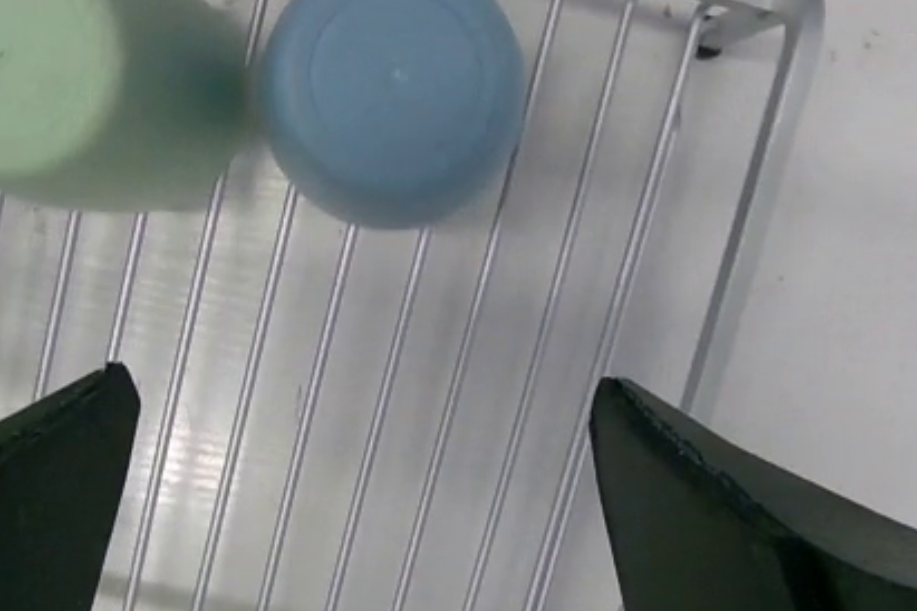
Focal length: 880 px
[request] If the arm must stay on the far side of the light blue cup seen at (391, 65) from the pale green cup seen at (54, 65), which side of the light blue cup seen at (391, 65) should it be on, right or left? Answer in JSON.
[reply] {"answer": "right"}
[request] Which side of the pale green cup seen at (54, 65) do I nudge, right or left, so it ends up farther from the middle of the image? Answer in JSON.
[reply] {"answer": "right"}
